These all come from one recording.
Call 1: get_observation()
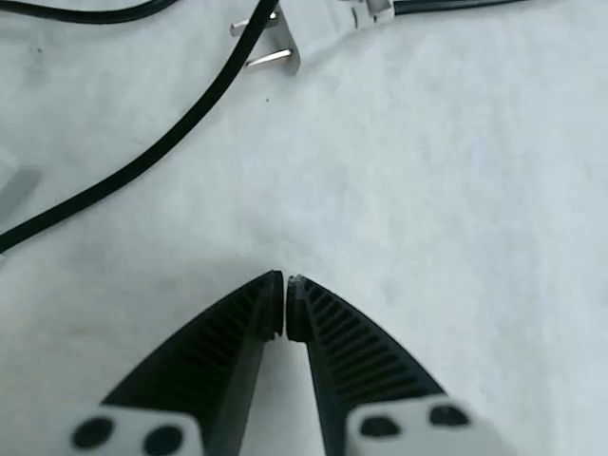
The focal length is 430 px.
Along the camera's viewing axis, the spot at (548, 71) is 14cm out.
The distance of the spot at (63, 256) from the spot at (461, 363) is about 13cm.
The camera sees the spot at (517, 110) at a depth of 14cm.
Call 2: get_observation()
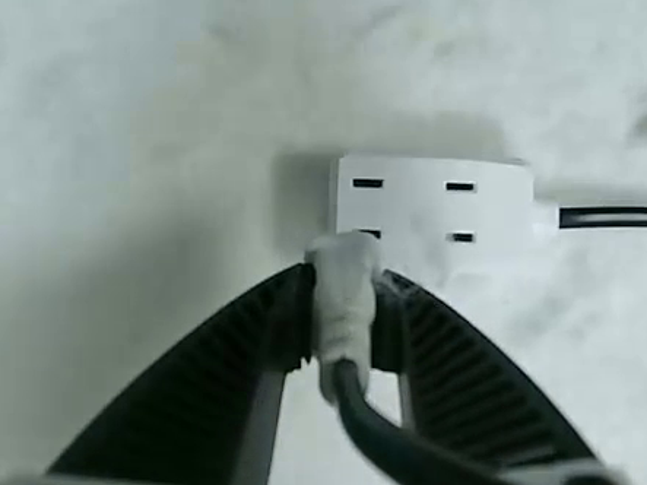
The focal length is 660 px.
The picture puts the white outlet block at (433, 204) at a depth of 17cm.
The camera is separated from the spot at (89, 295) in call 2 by 18cm.
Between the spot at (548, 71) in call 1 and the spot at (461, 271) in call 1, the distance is 7cm.
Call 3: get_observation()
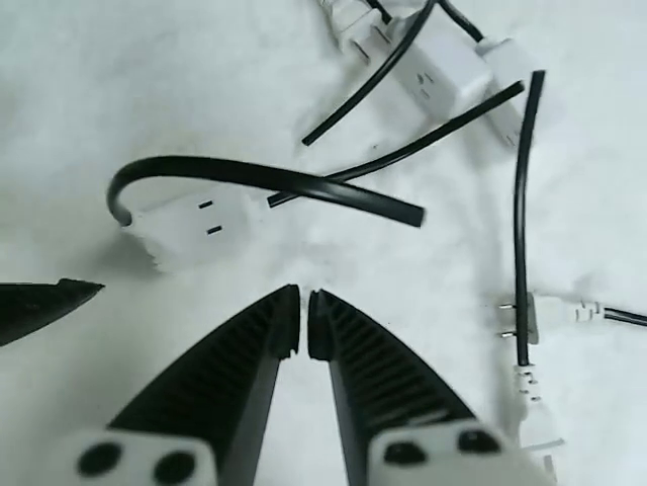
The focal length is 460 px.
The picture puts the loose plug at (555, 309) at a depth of 22cm.
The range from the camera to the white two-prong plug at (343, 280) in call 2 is 13cm.
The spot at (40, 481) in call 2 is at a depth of 8cm.
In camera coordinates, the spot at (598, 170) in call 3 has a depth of 23cm.
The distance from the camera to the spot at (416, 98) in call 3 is 23cm.
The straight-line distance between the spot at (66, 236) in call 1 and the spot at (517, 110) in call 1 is 15cm.
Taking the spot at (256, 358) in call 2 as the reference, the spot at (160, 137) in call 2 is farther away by 7cm.
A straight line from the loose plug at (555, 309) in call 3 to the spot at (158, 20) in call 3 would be 24cm long.
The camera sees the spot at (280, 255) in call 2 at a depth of 18cm.
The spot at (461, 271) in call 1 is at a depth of 14cm.
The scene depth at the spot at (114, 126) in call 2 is 18cm.
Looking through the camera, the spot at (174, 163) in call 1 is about 14cm away.
